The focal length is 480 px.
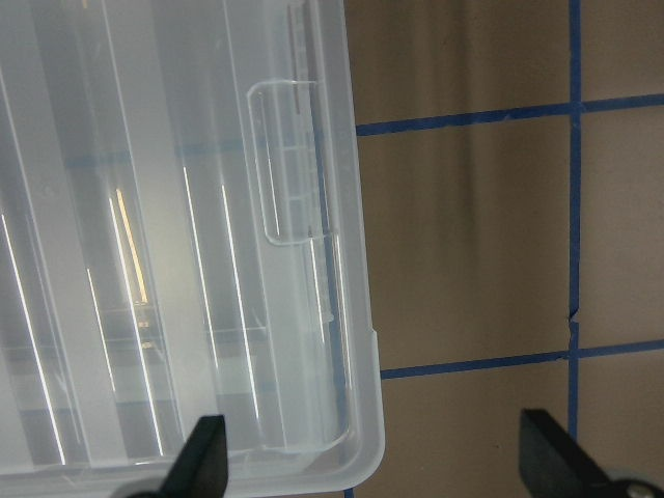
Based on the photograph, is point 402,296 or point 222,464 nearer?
point 222,464

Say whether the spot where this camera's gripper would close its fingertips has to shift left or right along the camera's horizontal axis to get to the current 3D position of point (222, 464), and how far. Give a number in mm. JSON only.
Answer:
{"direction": "left", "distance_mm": 44}

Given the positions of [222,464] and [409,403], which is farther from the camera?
[409,403]

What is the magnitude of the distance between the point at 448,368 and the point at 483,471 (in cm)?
12.9

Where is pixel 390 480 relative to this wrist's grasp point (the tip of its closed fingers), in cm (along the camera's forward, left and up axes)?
(35.5, -4.9, -19.0)

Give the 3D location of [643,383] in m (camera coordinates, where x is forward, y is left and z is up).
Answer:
(0.496, -0.320, -0.139)

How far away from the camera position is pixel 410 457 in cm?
50.9

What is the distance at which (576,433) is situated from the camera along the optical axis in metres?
0.507

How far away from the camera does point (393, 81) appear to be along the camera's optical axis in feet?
1.387

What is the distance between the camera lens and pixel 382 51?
41.7cm

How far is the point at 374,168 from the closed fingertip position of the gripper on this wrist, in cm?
30.9

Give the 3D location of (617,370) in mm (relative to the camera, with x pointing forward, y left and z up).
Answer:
(492, -290, -125)

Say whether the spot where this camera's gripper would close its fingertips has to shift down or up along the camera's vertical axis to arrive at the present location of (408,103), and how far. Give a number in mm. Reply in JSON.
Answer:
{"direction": "up", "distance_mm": 187}

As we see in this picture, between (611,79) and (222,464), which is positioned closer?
(222,464)

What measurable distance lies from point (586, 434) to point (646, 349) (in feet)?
0.357

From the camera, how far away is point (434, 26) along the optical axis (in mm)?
413

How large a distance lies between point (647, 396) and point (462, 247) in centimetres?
26.1

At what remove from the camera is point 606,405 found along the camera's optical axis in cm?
50.0

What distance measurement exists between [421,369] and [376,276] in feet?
0.358

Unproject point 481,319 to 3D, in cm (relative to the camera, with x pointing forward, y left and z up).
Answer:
(47.5, -14.5, -6.9)

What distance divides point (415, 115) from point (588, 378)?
320 mm

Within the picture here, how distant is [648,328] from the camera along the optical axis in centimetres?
48.2

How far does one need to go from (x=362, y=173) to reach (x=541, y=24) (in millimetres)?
199

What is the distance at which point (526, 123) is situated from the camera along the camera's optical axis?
434 millimetres

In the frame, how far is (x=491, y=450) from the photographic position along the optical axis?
510 millimetres
